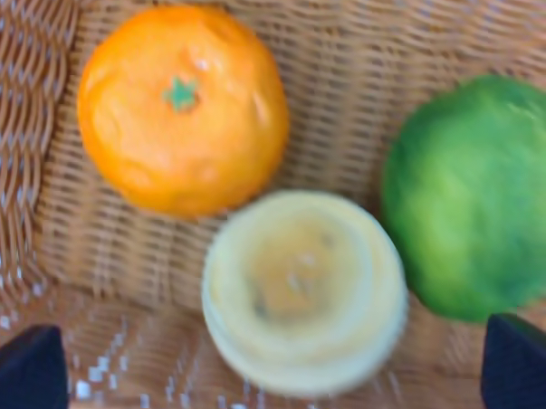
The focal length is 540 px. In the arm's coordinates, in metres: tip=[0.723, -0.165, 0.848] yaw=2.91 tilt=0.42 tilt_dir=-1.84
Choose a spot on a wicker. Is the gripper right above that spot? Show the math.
Wicker: pixel (347, 78)
Where the gripper would land: (264, 304)
Gap right in the image ≈ 0.036 m
Gap up in the image ≈ 0.088 m
Image right, in the arm's axes = (cos(yaw), sin(yaw)) = (cos(2.91), sin(2.91)) = (-0.973, 0.230)
Image up, in the arm's axes = (-sin(yaw), cos(yaw)) = (-0.230, -0.973)
Move = gap right · image right + gap up · image up = 0.036 · (-0.973, 0.230) + 0.088 · (-0.230, -0.973) = (-0.055, -0.077) m
Goal = tip + move = (0.723, -0.165) + (-0.055, -0.077) = (0.668, -0.242) m
Distance to move = √((-0.055)² + (-0.077)²) = 0.095 m
Lined up (within 0.02 m)? 0.095 ≥ 0.02, so no
